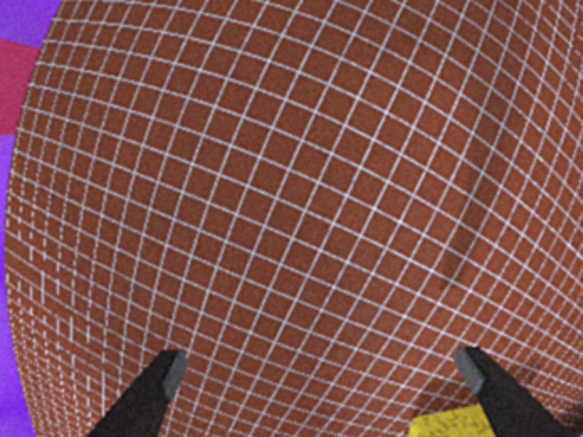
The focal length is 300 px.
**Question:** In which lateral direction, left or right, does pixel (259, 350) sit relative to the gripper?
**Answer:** left

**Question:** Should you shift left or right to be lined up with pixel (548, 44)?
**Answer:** Right, no doubt.

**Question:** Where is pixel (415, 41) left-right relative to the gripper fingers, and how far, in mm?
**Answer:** Close to 33 millimetres to the right.

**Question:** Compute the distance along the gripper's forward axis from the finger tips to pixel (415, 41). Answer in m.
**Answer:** It's 0.029 metres.

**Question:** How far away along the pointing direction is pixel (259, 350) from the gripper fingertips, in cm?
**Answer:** 2.6 centimetres from the fingertips.

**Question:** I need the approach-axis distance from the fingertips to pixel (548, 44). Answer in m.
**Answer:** 0.029 metres from the fingertips.

